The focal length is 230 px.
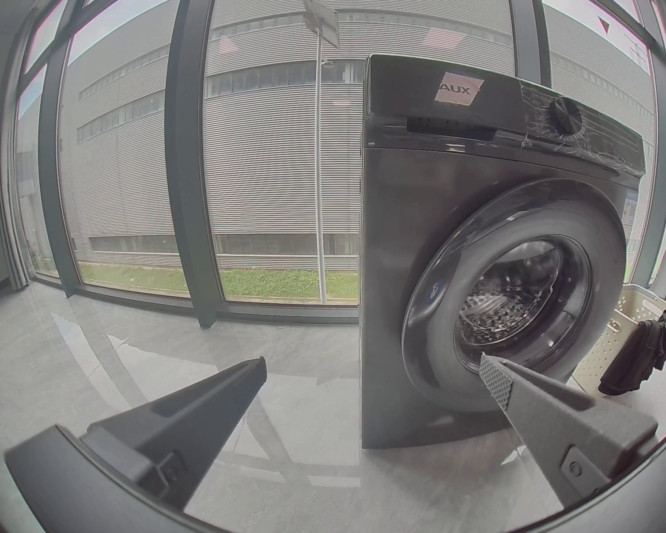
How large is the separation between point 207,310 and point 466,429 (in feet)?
3.660

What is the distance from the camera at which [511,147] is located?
0.704 feet

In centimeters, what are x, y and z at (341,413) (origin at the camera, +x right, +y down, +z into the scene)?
(1.4, 45.3, 64.7)

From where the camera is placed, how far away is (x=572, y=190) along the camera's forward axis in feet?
0.647

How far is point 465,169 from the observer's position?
238 mm

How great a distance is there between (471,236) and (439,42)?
3.115 feet

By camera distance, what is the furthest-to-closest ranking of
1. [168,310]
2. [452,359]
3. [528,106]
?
[168,310] → [452,359] → [528,106]

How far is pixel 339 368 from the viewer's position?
0.823 metres

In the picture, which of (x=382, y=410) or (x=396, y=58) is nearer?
(x=396, y=58)

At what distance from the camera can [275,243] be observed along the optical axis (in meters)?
1.018

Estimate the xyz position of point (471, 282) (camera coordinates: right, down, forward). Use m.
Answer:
(0.189, 0.026, 0.281)

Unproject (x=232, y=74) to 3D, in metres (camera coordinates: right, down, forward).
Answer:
(-0.450, -0.778, 0.739)

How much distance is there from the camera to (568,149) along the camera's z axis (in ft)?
0.637

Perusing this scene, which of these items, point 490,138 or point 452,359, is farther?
point 452,359

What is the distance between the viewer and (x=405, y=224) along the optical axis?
278 mm

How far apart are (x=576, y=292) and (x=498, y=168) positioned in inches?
12.77

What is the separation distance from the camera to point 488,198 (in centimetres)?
24.9

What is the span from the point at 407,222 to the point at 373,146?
0.341ft

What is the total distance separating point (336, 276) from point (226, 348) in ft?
1.891

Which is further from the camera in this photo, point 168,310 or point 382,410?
point 168,310

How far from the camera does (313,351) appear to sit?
91.6 cm

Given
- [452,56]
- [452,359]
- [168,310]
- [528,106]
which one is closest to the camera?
[528,106]

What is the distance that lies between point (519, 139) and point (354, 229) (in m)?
0.759
